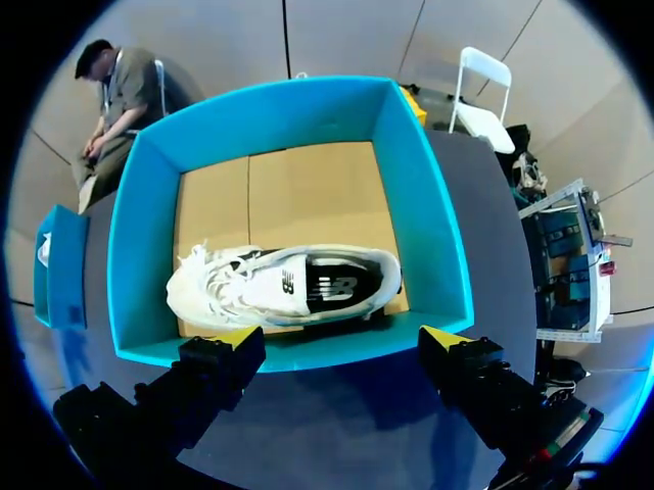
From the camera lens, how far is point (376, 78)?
0.677ft

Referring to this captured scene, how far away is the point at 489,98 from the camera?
1.24 metres

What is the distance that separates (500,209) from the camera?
0.35 metres

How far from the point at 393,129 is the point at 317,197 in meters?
0.15

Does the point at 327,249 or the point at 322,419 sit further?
the point at 322,419

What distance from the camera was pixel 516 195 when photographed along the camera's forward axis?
113.1cm

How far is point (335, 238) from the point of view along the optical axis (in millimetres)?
299

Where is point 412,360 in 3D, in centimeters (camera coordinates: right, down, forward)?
(10.4, 16.1, 27.5)

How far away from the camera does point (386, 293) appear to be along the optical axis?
0.17 meters

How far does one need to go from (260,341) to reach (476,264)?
0.35m

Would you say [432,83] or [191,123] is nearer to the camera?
[191,123]

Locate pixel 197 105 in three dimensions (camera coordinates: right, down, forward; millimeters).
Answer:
(-183, -185, 180)

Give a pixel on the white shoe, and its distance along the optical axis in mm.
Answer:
(291, 287), 177 mm

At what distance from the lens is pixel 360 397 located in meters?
0.26

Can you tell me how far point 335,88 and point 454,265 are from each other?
0.813 feet

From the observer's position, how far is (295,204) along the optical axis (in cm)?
30.5

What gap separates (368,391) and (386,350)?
0.17 m

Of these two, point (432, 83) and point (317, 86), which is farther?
point (432, 83)
